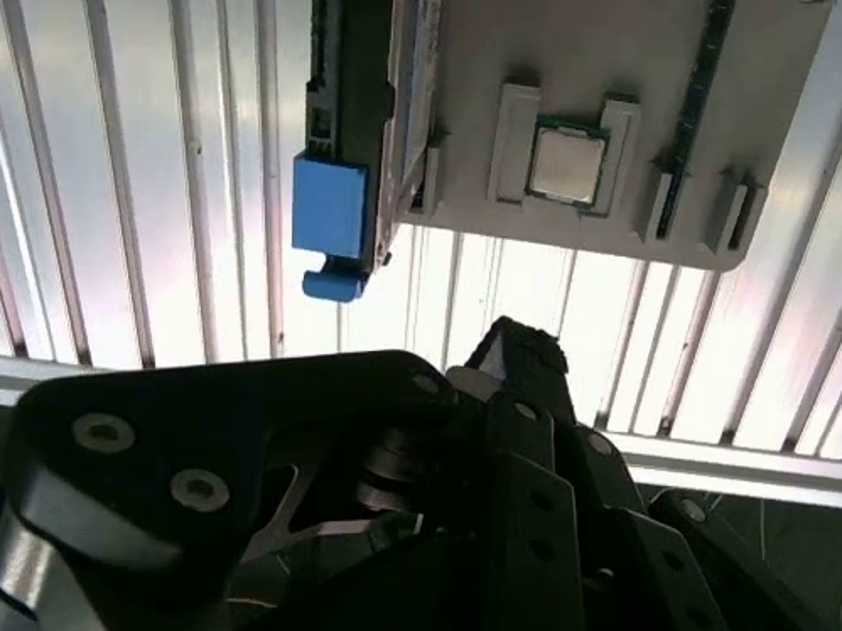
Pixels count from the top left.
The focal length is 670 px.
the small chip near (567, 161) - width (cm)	3
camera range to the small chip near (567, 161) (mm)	318
